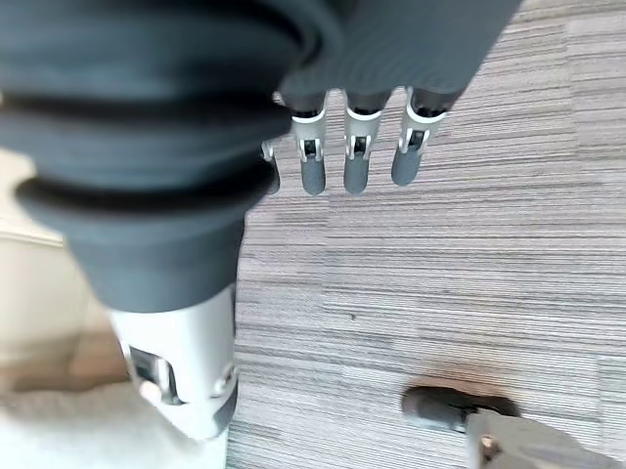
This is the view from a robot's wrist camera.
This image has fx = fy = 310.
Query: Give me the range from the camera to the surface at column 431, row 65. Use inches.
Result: That's 2.9 inches.
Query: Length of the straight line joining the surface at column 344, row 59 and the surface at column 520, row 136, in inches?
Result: My estimate is 25.7 inches.
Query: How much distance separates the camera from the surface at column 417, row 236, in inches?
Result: It's 23.4 inches away.
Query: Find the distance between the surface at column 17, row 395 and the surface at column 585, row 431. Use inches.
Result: Roughly 32.6 inches.
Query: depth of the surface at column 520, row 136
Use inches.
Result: The surface at column 520, row 136 sits about 22.0 inches away.
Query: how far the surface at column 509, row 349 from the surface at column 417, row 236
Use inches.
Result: About 9.5 inches apart.
